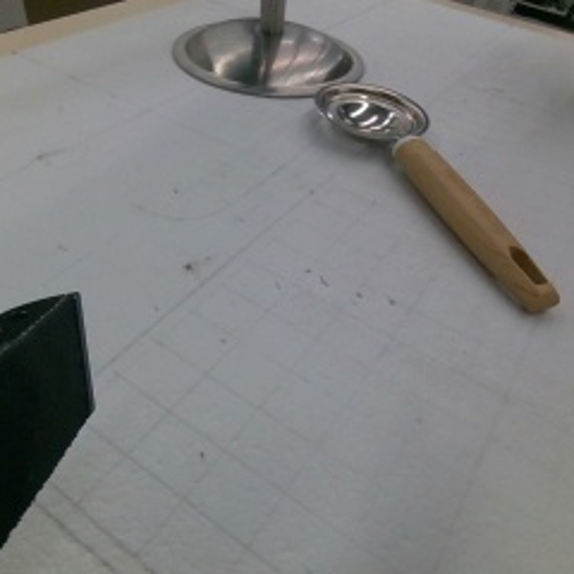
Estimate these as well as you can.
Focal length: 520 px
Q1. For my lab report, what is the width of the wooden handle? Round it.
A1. approximately 0.02 metres

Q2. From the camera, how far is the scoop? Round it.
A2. approximately 0.34 metres

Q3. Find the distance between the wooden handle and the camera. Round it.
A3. approximately 0.25 metres

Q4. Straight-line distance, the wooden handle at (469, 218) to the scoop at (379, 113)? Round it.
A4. approximately 0.12 metres

